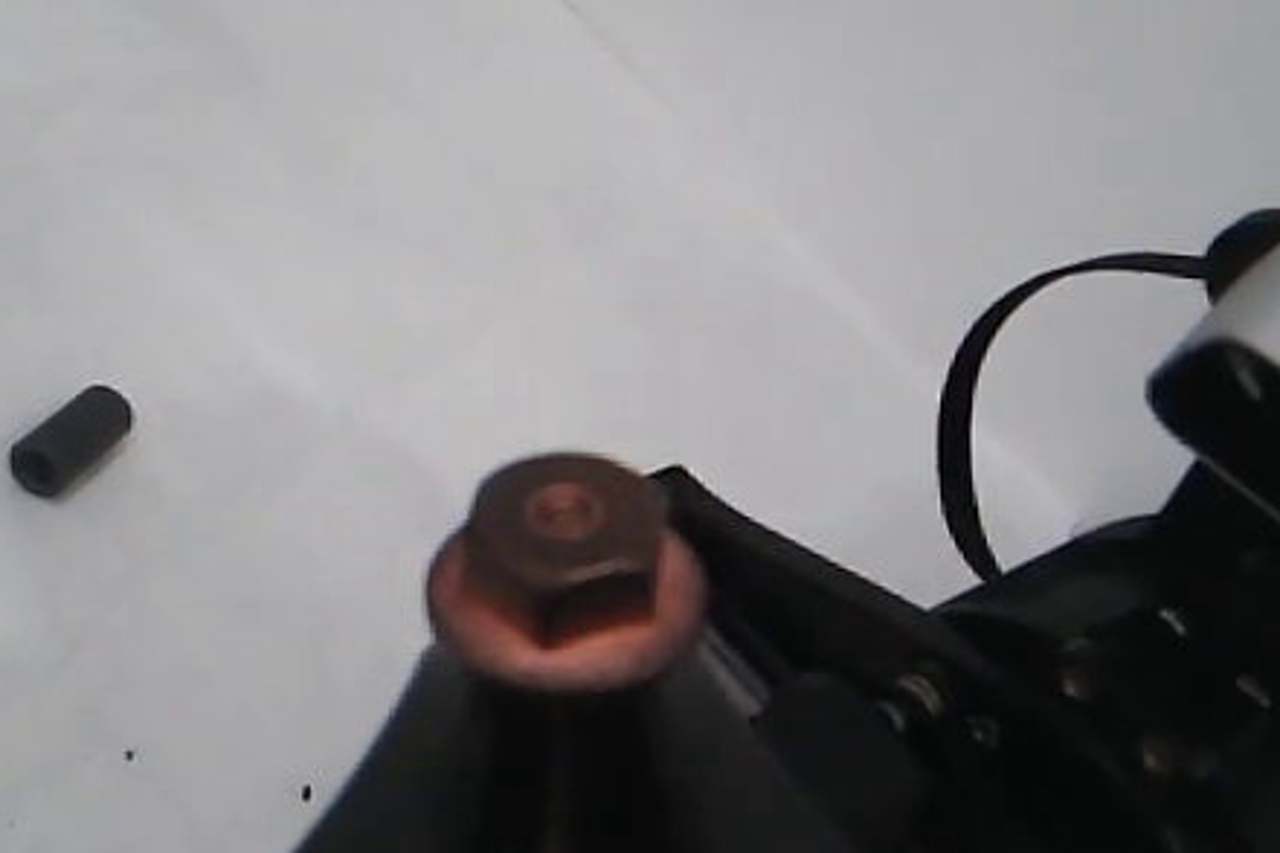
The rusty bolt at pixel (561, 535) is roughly 1.3 centimeters across.
